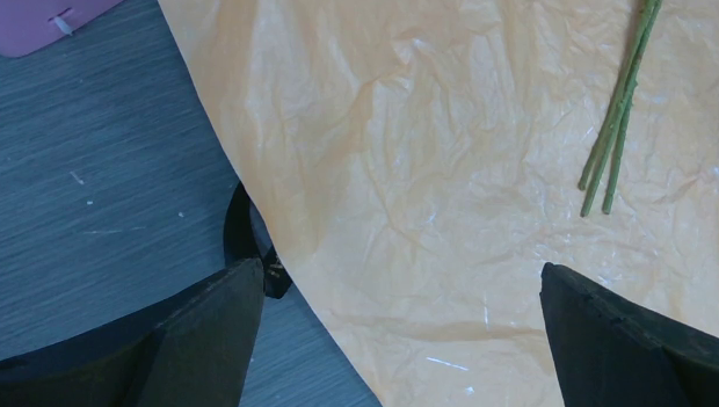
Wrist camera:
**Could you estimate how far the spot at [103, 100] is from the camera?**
Close to 13.7 in.

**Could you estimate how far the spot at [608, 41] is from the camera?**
Close to 15.1 in.

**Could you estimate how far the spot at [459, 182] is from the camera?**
Close to 14.3 in.

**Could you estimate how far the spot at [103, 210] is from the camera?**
Close to 13.5 in.

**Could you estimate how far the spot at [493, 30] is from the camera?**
Close to 14.0 in.

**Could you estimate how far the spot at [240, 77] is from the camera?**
Close to 10.0 in.

